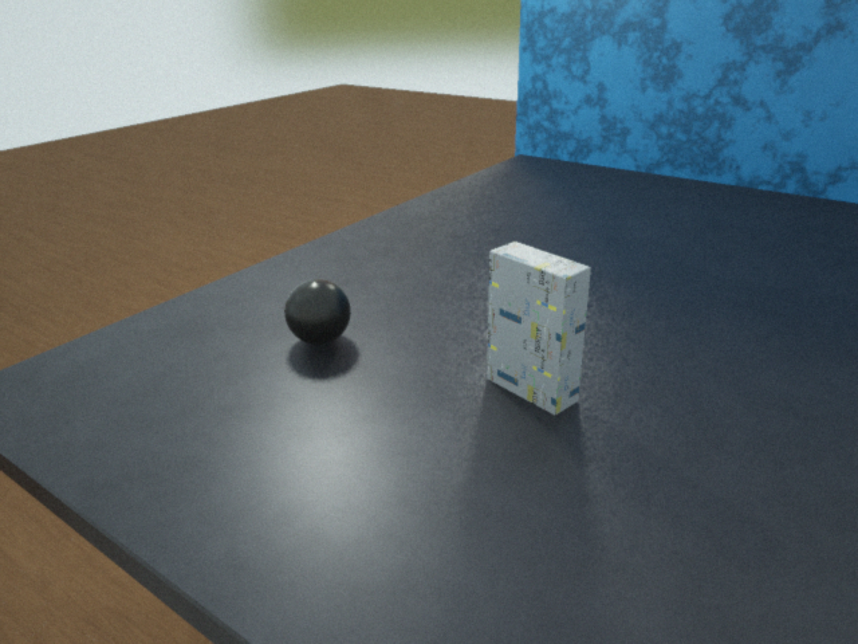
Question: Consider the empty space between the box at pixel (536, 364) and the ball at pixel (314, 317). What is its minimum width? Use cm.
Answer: about 15 cm

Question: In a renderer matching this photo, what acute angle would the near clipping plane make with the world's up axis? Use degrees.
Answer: about 28°

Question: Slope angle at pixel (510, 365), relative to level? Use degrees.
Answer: about 90°

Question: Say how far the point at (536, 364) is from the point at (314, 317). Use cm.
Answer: about 22 cm

